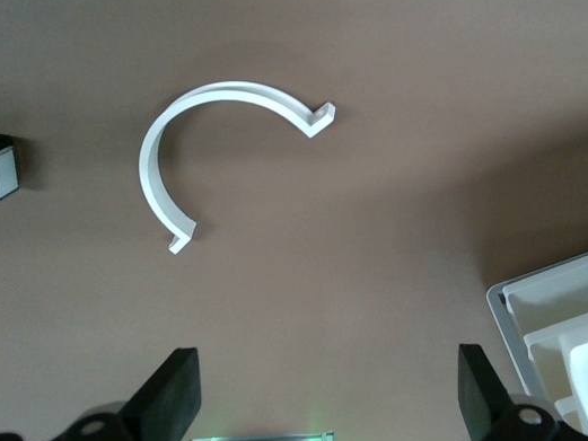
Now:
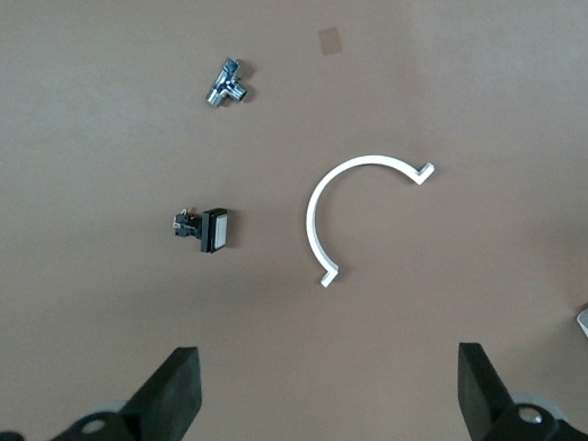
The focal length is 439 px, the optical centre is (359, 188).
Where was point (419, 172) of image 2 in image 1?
[313, 116]
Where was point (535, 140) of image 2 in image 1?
[489, 85]
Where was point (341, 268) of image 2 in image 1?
[198, 226]
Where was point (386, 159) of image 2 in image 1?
[266, 92]
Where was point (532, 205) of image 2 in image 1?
[464, 171]
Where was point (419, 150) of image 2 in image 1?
[316, 80]
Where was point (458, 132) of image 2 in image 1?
[381, 60]
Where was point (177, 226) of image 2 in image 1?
out of view
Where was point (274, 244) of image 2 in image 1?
[98, 189]
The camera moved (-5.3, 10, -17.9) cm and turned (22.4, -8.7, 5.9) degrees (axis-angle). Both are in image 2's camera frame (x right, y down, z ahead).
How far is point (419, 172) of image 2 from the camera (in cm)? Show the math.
In image 1: (313, 116)
Lens distortion: small
Without the rotation = (313, 116) rotated by (-22.4, 8.7, -5.9) degrees = (382, 292)
Parallax in y = 292 − 172 = 120 px
Pixels from centre = 292 − 188 = 104 px
Depth = (focal length × move down − pixels from centre × move ahead) / parallax = (439 × 10 − 104 × (-17.9)) / 120 = (4390 − (-1861.6)) / 120 = 6251.6 / 120 = 52.1 cm
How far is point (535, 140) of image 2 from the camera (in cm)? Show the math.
In image 1: (489, 85)
Lens distortion: small
Without the rotation = (489, 85) rotated by (-22.4, 8.7, -5.9) degrees = (560, 241)
Parallax in y = 241 − 140 = 101 px
Pixels from centre = 241 − 188 = 53 px
Depth = (focal length × move down − pixels from centre × move ahead) / parallax = (439 × 10 − 53 × (-17.9)) / 101 = (4390 − (-948.7)) / 101 = 5338.7 / 101 = 52.9 cm
